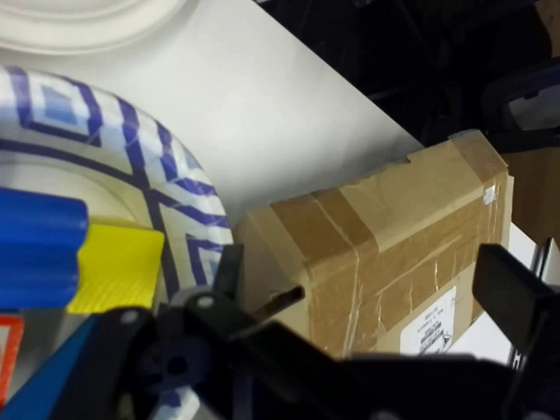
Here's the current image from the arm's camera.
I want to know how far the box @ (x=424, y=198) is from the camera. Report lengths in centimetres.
About 25 centimetres.

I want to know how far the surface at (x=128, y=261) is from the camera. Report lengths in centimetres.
About 15 centimetres.

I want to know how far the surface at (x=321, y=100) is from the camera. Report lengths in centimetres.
About 26 centimetres.

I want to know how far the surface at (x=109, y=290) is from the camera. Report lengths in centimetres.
About 15 centimetres.

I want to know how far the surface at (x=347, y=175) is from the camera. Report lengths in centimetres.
About 29 centimetres.

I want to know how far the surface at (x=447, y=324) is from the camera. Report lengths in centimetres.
About 29 centimetres.

